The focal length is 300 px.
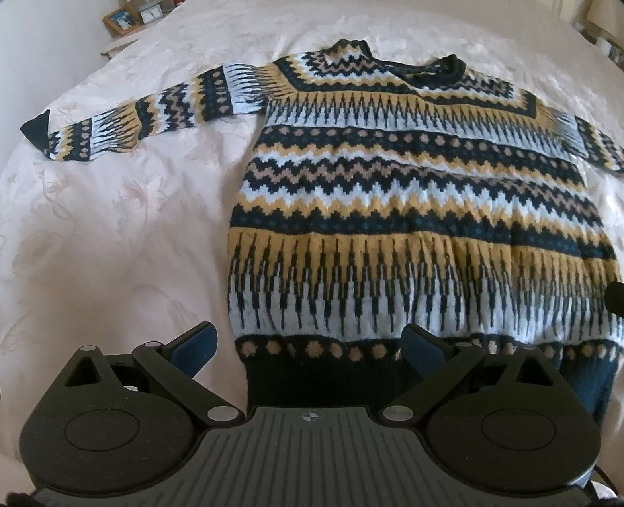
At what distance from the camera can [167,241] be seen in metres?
0.27

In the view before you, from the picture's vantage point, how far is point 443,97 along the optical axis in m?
0.32

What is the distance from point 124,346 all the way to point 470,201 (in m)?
0.34

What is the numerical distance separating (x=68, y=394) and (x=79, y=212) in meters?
0.31

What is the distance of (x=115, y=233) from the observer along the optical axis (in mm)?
269

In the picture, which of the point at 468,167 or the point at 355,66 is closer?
the point at 468,167

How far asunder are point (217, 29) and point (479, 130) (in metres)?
0.60

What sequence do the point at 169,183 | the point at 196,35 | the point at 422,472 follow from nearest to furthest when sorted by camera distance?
the point at 422,472
the point at 169,183
the point at 196,35

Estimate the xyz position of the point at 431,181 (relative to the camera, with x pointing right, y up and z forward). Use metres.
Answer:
(0.109, 0.066, 0.253)

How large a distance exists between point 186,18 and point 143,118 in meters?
0.57

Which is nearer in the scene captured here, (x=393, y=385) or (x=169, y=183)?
(x=393, y=385)

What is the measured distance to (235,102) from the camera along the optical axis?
335mm

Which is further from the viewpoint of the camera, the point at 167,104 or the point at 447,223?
the point at 167,104

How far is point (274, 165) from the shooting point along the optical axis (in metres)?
0.29

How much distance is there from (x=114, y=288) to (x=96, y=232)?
0.07 metres

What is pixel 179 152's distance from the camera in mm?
318

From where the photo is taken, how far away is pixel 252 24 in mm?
505

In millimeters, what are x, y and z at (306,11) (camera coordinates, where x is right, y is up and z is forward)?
(-12, 564, 522)

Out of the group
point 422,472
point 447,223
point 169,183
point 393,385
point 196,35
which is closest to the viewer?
point 422,472

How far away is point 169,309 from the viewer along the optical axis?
239mm

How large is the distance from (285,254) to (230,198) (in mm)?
87

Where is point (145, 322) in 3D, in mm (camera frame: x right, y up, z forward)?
(-150, -62, 235)

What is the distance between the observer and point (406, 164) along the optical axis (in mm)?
268
